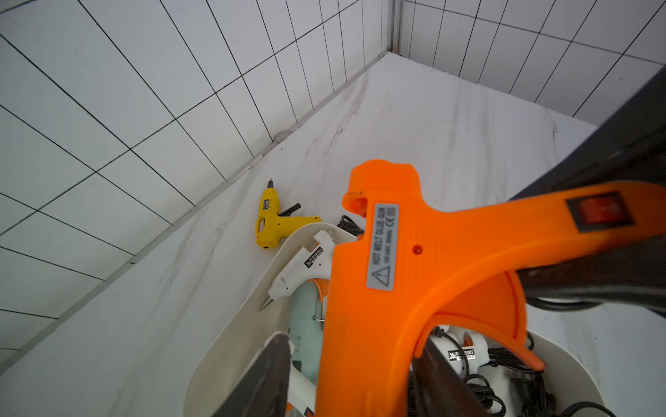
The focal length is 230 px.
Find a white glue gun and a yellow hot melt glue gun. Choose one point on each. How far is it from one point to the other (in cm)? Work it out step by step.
White glue gun: at (308, 265), depth ≈ 29.1 cm
Yellow hot melt glue gun: at (281, 225), depth ≈ 37.8 cm
Gap across the image ≈ 7.1 cm
Depth gap = 37.8 - 29.1 = 8.7 cm
Total distance = √(gap across the image² + depth gap²) = √(7.1² + 8.7²) = 11.2 cm
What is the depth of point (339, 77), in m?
0.603
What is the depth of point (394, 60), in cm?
61.8
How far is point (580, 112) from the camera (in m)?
0.493
